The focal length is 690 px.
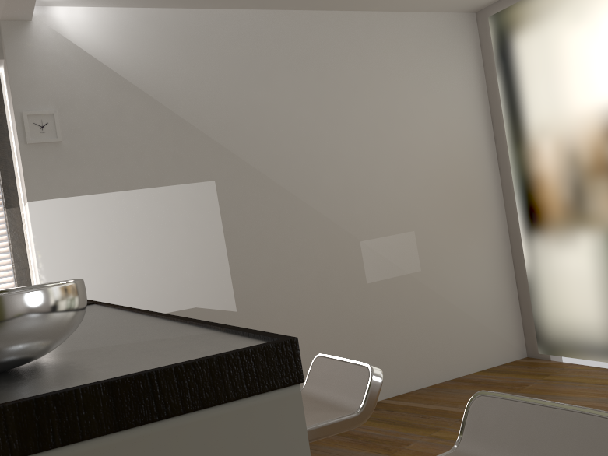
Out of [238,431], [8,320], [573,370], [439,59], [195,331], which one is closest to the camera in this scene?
[238,431]

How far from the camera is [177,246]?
168 inches

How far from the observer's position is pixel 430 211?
16.7 feet

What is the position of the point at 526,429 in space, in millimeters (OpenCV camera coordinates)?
(439, 397, 1341)

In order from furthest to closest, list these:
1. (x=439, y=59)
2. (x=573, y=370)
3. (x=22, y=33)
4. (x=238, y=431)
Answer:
1. (x=439, y=59)
2. (x=573, y=370)
3. (x=22, y=33)
4. (x=238, y=431)

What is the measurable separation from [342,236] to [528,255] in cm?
152

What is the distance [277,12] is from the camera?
15.3 feet

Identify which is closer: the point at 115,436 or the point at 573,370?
the point at 115,436

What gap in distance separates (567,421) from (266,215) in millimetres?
3374

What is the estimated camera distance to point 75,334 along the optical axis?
128 cm

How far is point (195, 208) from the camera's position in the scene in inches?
171

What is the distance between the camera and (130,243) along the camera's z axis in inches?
164

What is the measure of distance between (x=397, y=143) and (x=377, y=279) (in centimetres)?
100

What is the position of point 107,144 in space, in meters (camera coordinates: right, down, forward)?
(-1.16, -0.49, 4.14)

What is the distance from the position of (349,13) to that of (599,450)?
4.18 meters

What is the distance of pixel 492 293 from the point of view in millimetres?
5275

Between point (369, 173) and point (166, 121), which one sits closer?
point (166, 121)

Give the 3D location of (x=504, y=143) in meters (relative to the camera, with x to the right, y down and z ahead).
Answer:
(1.56, -0.66, 5.30)

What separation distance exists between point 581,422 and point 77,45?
369 cm

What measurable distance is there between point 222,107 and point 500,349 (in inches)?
110

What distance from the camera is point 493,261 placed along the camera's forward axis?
530cm

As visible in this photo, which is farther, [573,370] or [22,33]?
[573,370]

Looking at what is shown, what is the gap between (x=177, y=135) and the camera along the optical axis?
432 centimetres
